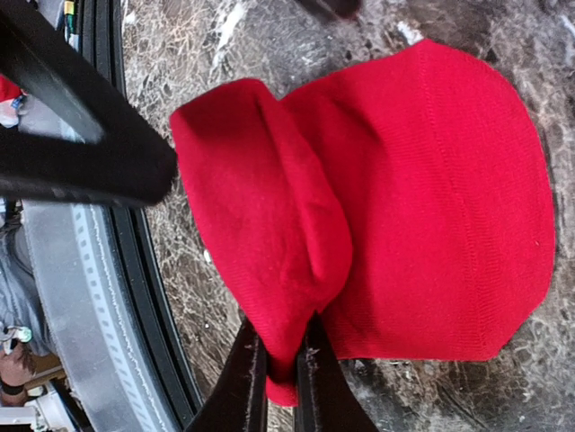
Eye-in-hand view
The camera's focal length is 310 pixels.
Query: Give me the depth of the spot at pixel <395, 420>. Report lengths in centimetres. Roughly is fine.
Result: About 8cm.
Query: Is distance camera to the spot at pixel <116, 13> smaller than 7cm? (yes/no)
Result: No
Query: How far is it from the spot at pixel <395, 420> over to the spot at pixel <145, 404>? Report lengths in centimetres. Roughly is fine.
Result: Around 20cm.
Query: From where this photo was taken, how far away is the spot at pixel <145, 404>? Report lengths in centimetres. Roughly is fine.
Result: 20cm.
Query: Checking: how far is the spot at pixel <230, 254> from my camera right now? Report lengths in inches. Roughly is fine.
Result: Roughly 3in from the viewpoint.
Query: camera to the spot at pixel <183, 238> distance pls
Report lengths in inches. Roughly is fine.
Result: About 5in from the camera.
